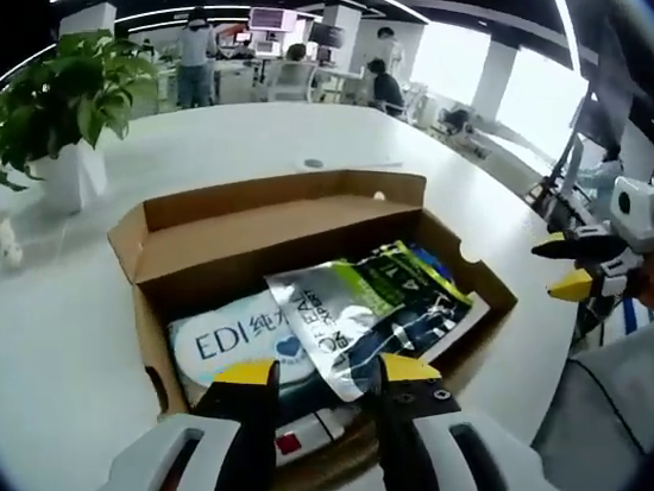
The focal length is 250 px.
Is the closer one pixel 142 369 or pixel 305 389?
pixel 305 389

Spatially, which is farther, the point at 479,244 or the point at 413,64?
the point at 413,64

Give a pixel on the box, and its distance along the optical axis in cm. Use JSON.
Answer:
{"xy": [285, 230], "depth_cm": 21.9}

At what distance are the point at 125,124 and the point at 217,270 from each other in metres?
0.339

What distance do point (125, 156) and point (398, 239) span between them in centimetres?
60.7

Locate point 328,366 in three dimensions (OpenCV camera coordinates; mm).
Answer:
(2, 77, 149)

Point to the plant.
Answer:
(60, 105)

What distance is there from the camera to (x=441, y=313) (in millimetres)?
195

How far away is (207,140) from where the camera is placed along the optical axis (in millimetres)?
519

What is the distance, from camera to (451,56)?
3668 millimetres

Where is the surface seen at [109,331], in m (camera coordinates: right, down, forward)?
(-0.221, 0.087, 0.175)

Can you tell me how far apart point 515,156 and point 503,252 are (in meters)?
2.012

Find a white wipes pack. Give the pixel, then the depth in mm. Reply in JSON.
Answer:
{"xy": [239, 337], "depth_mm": 155}

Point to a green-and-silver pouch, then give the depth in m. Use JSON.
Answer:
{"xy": [375, 301], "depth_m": 0.198}

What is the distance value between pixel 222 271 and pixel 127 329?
140mm

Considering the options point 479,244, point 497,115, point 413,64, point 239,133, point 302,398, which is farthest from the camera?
point 413,64

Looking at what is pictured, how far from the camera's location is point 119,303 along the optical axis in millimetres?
200

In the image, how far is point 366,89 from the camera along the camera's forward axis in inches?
129.82

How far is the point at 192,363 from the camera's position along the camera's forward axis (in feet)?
0.444

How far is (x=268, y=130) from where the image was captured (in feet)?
2.023

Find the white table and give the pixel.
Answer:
[49, 331]

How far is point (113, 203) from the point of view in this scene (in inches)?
12.10
